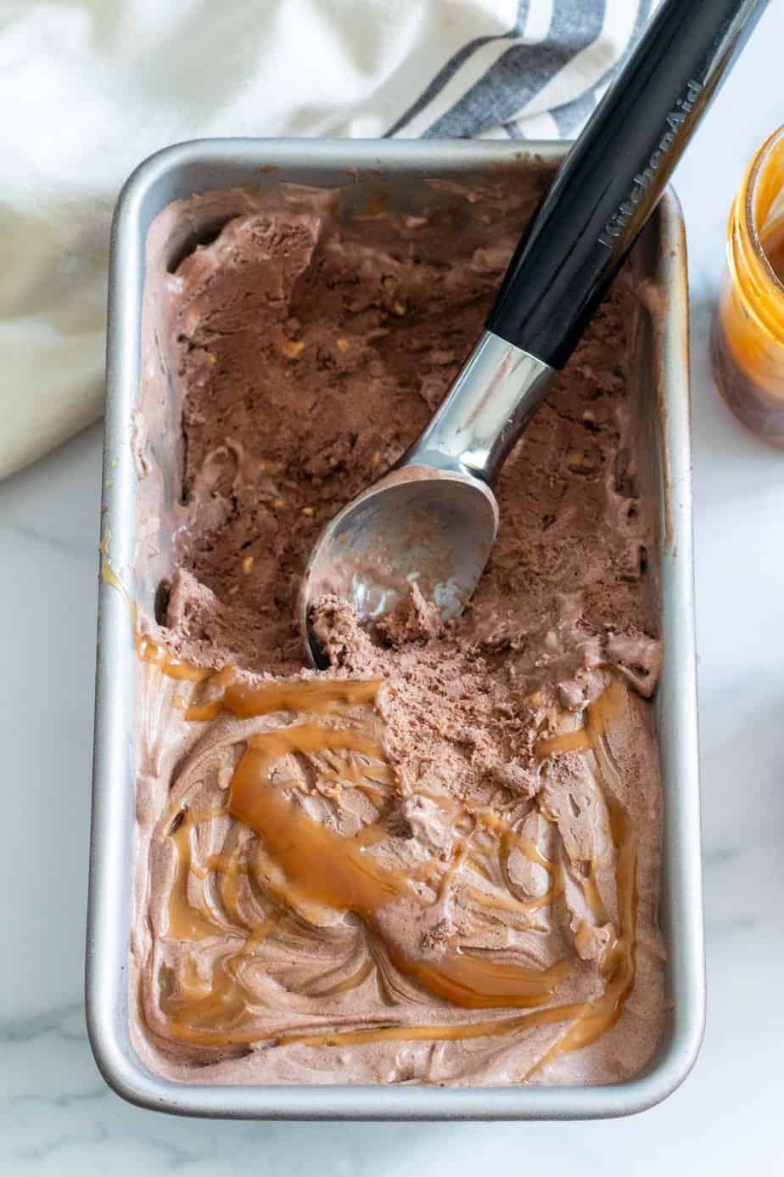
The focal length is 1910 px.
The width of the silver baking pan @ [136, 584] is 141 mm.
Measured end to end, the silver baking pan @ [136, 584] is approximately 230 mm.
